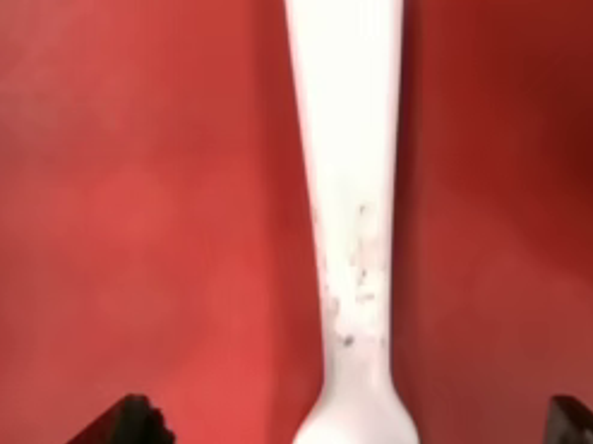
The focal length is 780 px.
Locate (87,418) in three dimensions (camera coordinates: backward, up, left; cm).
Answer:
(-15.2, -3.6, 3.8)

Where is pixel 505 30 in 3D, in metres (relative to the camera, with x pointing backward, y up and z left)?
(-0.141, 0.036, -0.039)

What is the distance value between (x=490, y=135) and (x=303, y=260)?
1.68 inches

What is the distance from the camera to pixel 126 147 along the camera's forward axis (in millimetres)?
140

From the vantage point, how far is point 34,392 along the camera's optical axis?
0.149 meters

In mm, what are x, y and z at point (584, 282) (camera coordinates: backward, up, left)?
(-154, -12, -58)

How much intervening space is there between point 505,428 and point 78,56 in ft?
0.360

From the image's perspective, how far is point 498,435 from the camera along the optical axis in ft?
0.524

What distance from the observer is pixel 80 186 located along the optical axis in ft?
0.463

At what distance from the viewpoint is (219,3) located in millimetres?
136

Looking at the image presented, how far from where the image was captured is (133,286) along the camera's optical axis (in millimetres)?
146

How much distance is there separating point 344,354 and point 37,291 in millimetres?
57

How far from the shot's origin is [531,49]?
14.2 cm

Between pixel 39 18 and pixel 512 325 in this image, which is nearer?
pixel 39 18

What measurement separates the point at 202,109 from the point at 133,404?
6.3cm

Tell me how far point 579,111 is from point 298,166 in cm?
5.5

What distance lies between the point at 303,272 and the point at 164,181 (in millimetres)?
31

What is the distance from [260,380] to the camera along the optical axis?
15.3cm

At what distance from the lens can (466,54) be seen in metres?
0.141
